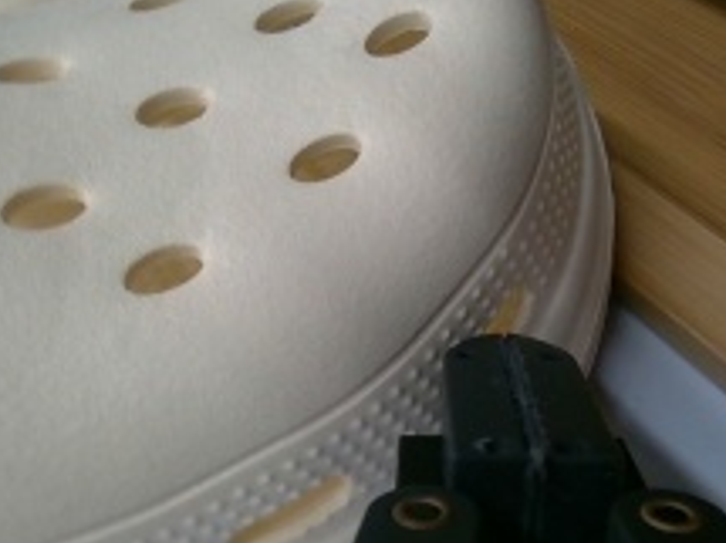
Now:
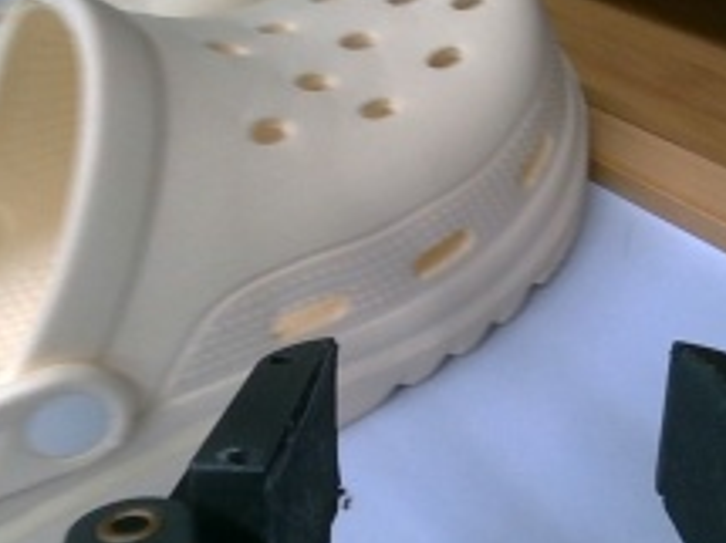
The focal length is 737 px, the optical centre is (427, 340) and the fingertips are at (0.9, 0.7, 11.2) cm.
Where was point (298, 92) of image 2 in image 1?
out of view
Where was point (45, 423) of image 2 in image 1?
out of view
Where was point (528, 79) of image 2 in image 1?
[478, 211]
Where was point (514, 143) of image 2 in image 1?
[444, 329]
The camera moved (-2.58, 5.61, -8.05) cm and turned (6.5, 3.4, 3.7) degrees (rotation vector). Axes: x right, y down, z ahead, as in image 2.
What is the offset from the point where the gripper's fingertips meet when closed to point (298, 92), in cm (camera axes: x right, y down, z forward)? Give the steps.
Match in image 1: out of view, so can't triangulate
Estimated depth ≈ 16.4 cm
Right of the camera = (x - centre x) × depth / focal length = (298 - 427) × 16.4 / 737 = -2.9 cm
Down from the camera = (y - centre y) × depth / focal length = (92 - 340) × 16.4 / 737 = -5.5 cm
From the fingertips = (right, down, depth) - fingertips = (-2.9, -5.5, 16.4) - (0.9, 0.7, 11.2) = (-3.8, -6.2, 5.2) cm
Between the fingers? no
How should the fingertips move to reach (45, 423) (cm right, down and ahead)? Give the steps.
Match in image 1: out of view, so can't triangulate
Estimated depth ≈ 14.6 cm
Right of the camera = (x - centre x) × depth / focal length = (45 - 427) × 14.6 / 737 = -7.6 cm
Down from the camera = (y - centre y) × depth / focal length = (423 - 340) × 14.6 / 737 = 1.6 cm
From the fingertips = (right, down, depth) - fingertips = (-7.6, 1.6, 14.6) - (0.9, 0.7, 11.2) = (-8.5, 0.9, 3.4) cm
Between the fingers? no
